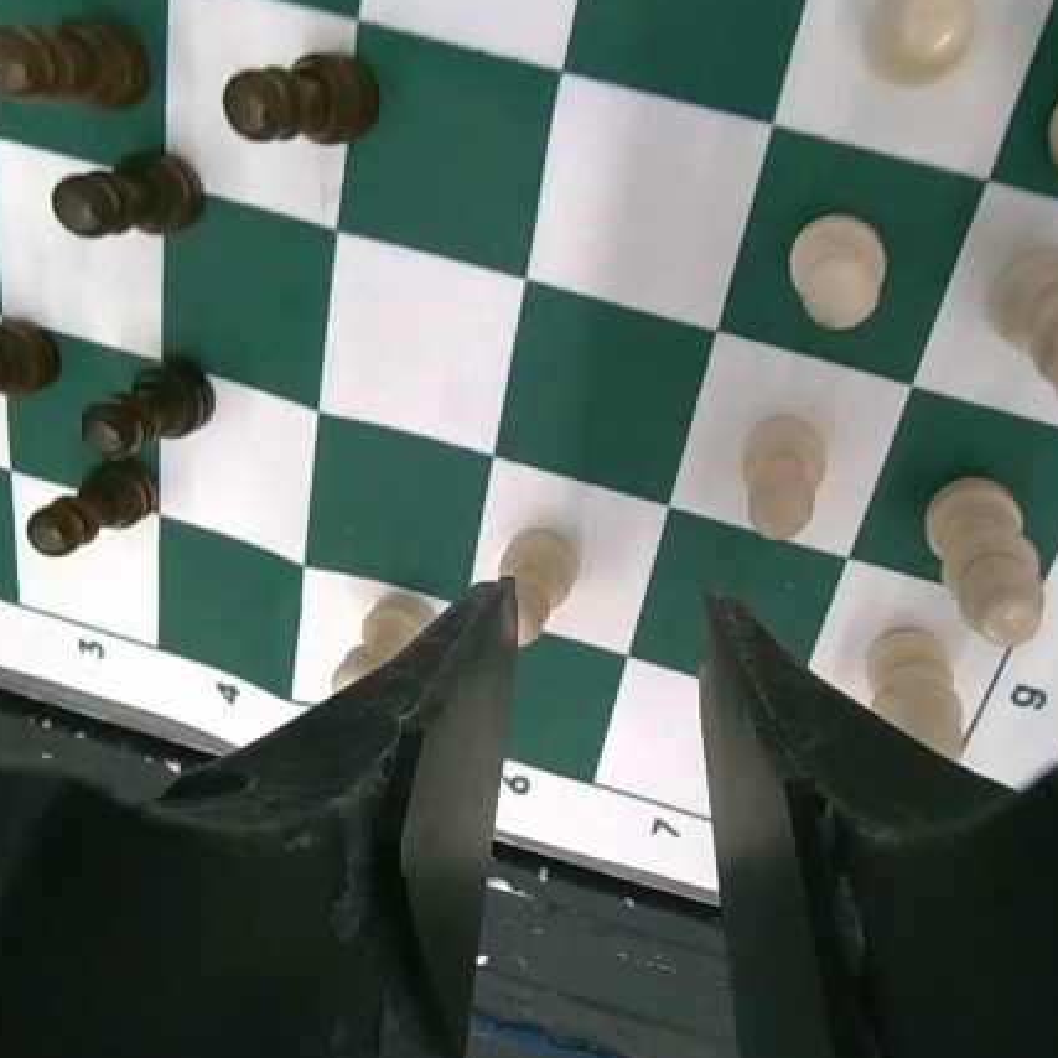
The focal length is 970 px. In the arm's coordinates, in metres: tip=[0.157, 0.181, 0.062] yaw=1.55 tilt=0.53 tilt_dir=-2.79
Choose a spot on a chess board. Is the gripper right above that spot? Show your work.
Chess board: at (476, 325)
Spot straight below the gripper: (659, 498)
Error right in the picture ≈ -0.036 m
Error up in the picture ≈ 0.034 m
Picture right, in the arm's axes = (cos(yaw), sin(yaw)) = (cos(1.55), sin(1.55)) = (0.021, 1.000)
Picture up, in the arm's axes = (-sin(yaw), cos(yaw)) = (-1.000, 0.021)
Move = error right × picture right + error up × picture up = -0.036 × (0.021, 1.000) + 0.034 × (-1.000, 0.021) = (-0.035, -0.035) m
New position = tip + move = (0.157, 0.181) + (-0.035, -0.035) = (0.122, 0.146) m
Length of the move = √((-0.035)² + (-0.035)²) = 0.049 m
Lined up (within 0.02 m)? 0.049 ≥ 0.02, so no
